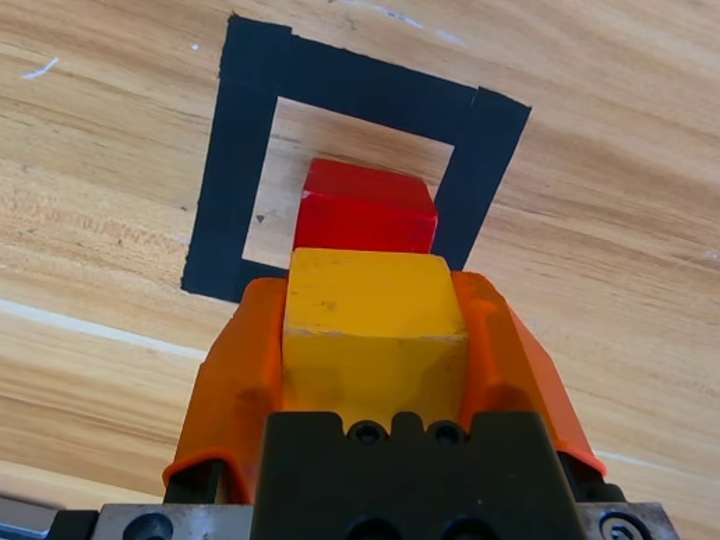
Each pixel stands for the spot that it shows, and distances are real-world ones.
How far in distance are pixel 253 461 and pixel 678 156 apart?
175 millimetres

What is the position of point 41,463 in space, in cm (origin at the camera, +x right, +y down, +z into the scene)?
(-15.2, 9.2, 25.5)

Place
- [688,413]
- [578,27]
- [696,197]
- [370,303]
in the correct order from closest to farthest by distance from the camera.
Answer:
1. [370,303]
2. [578,27]
3. [696,197]
4. [688,413]

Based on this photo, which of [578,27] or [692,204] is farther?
[692,204]

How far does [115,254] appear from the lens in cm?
20.7

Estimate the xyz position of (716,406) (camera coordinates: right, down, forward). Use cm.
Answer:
(15.2, 5.8, 23.7)

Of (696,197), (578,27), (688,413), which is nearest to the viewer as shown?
(578,27)

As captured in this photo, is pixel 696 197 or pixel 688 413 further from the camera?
pixel 688 413

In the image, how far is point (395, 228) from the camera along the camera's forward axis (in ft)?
0.523

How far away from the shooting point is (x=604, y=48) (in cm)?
17.4

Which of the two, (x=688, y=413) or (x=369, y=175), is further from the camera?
(x=688, y=413)

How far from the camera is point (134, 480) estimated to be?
0.260 m

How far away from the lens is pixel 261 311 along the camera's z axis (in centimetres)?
12.4

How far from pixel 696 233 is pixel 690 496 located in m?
0.137

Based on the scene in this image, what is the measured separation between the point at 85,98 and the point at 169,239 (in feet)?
0.184

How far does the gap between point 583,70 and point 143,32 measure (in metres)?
0.143

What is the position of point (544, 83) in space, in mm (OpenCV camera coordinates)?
(60, -61, 179)

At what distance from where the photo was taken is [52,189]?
0.195 meters

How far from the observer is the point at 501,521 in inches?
2.68

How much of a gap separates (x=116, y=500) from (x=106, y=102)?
193mm

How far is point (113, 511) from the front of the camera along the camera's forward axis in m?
0.078

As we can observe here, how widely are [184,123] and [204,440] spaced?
0.417ft

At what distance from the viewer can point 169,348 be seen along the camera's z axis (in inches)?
8.87
